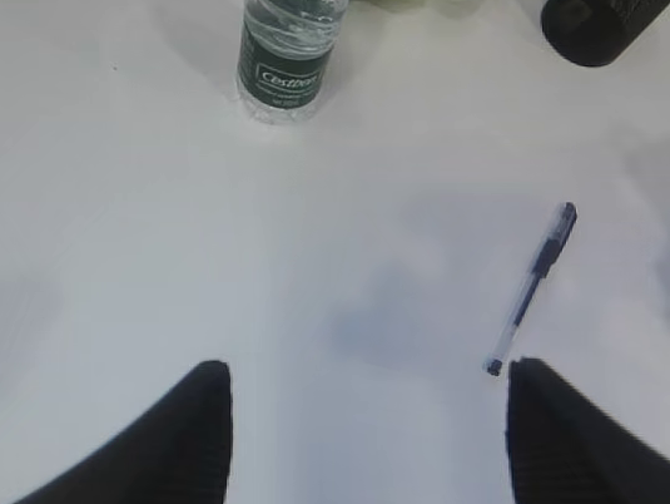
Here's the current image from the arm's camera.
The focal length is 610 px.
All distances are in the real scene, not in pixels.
the point at [362, 288] / the point at [458, 21] distance:
25 cm
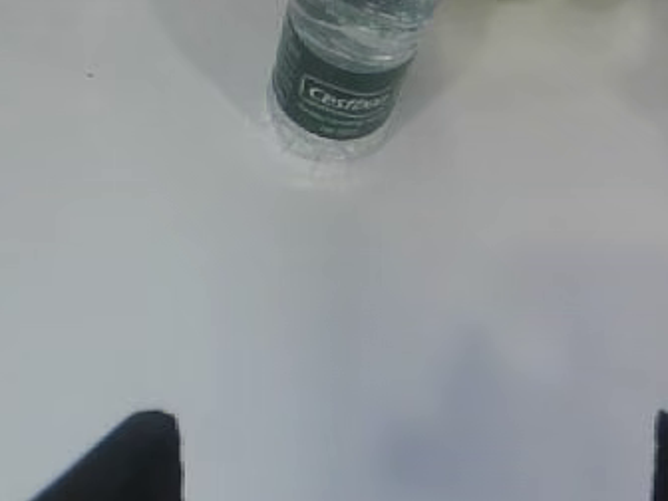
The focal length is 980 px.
the point at [28, 68] / the point at [8, 331] distance:
13 cm
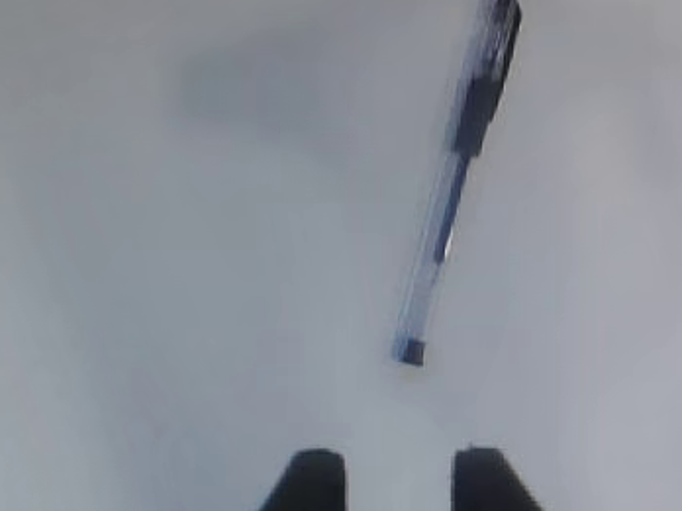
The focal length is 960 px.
the point at [292, 134] / the point at [18, 406] distance:
13 cm
